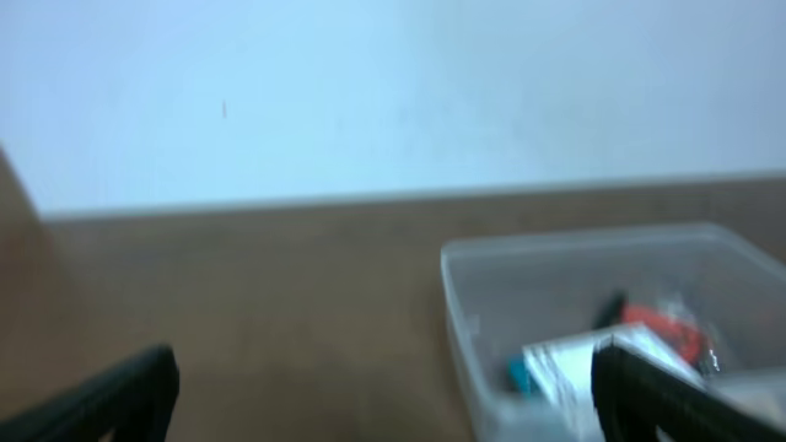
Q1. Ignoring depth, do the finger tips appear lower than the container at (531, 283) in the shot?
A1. yes

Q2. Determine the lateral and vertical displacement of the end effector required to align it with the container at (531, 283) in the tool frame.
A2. right: 14.7 centimeters and down: 17.9 centimeters

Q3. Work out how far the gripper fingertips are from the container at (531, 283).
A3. 37.2 centimeters

